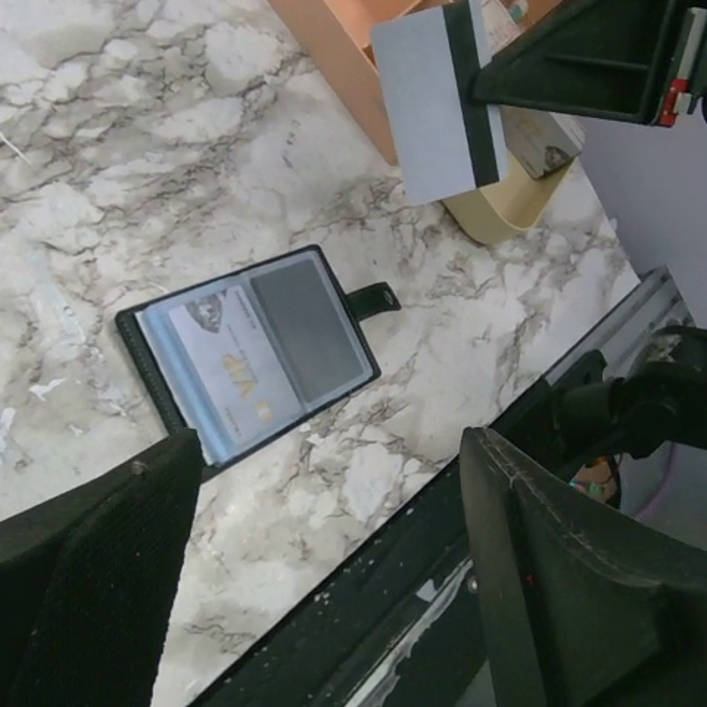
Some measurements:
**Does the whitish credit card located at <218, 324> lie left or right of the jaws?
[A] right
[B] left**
B

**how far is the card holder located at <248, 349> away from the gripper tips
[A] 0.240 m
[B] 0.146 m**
A

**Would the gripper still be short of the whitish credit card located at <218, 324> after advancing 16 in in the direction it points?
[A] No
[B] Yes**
A

